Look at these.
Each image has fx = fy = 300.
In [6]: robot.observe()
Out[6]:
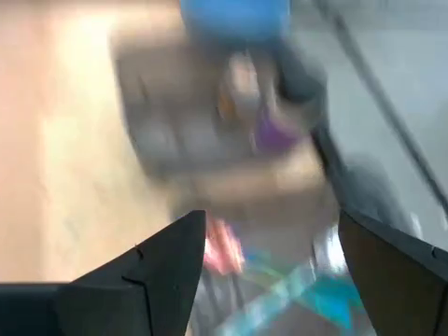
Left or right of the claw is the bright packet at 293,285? right
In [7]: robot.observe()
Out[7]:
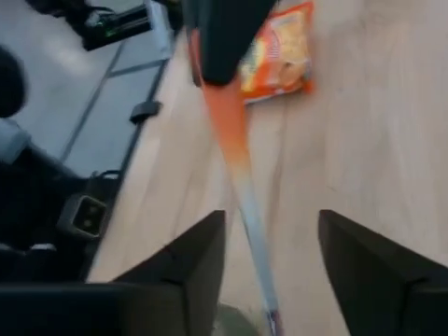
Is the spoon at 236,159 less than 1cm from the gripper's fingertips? no
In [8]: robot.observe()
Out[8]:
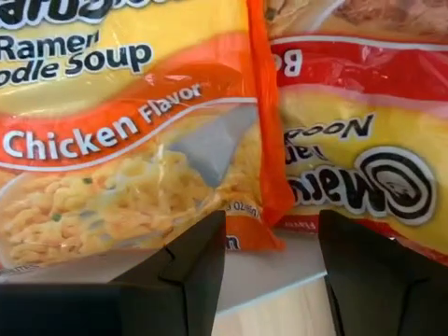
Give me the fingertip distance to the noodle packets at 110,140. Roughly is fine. 6cm
